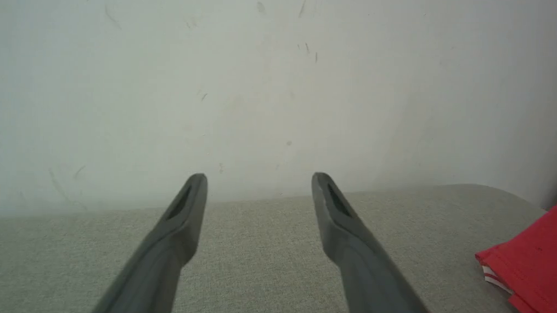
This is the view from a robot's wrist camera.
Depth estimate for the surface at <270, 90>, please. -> 0.441 m from the camera.
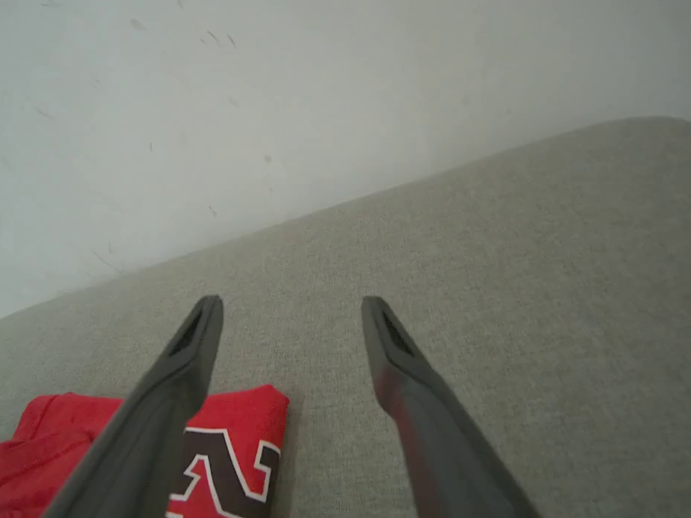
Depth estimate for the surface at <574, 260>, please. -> 0.260 m from the camera.
